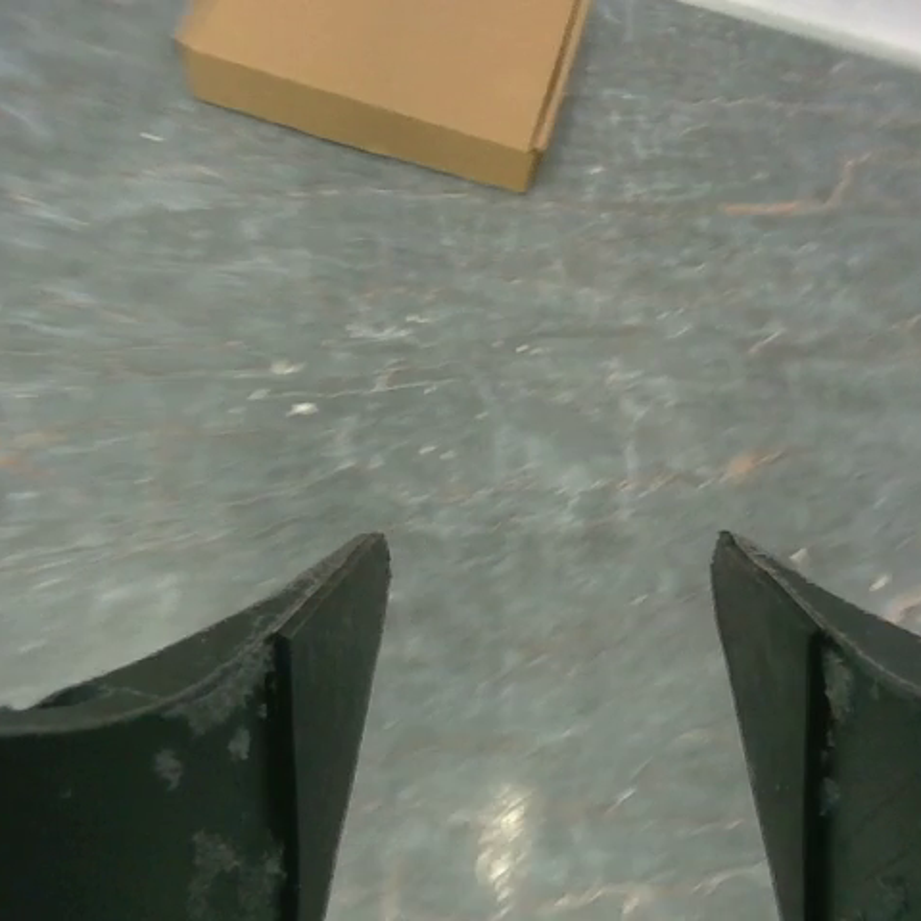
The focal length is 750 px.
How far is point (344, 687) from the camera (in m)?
0.12
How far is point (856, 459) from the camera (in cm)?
42.1
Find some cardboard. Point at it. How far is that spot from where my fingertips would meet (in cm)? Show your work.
Where the fingertips would meet: pixel (547, 553), depth ~ 14.9 cm
Cardboard: pixel (440, 85), depth ~ 41.6 cm
Ahead = object depth - fingertip depth = 41.6 - 14.9 = 26.7 cm
Right of the fingertips ~ -6.4 cm
Down from the fingertips ~ -22.8 cm
Distance = sqrt(ahead**2 + right**2 + down**2) = sqrt(26.7**2 + (-6.4)**2 + (-22.8)**2) = 35.7 cm
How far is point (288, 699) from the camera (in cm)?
9.8
